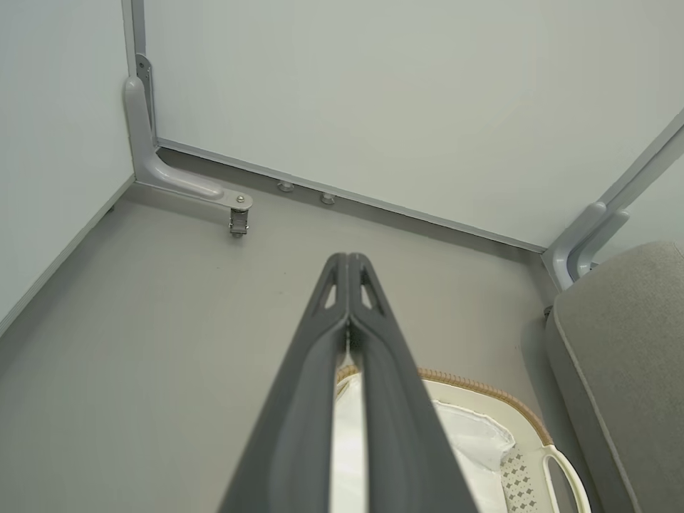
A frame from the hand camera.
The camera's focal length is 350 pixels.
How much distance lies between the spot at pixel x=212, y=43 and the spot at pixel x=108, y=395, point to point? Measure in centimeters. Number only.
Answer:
53.6
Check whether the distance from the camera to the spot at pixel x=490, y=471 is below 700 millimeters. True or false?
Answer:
True
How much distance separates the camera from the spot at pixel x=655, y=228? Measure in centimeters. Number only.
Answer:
77.1
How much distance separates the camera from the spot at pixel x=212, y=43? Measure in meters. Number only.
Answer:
0.557
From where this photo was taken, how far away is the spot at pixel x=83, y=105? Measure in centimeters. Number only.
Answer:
40.9
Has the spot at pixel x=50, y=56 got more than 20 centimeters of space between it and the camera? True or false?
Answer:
True
